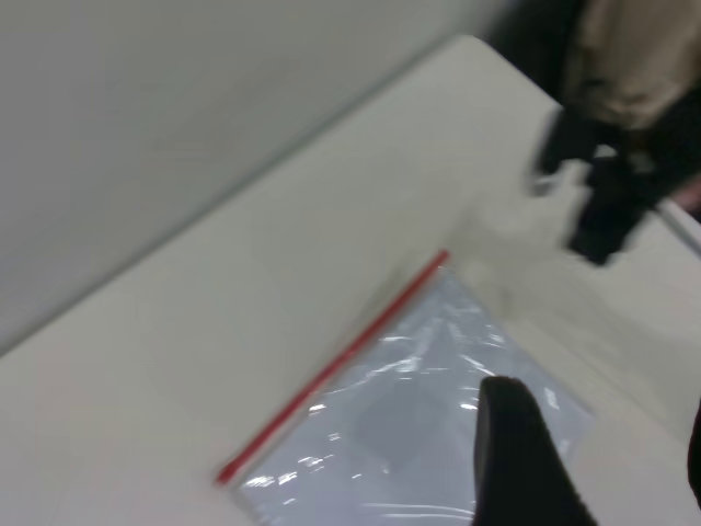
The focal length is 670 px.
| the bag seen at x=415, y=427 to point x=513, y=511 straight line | 51.2 centimetres |
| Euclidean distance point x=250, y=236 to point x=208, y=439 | 19.4 centimetres |
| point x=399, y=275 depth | 65.4 centimetres |
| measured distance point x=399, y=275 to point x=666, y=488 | 53.4 centimetres |
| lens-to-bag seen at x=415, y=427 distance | 58.4 centimetres |
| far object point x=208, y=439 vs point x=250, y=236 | Point x=250, y=236 |
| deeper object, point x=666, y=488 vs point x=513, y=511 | Point x=666, y=488 |
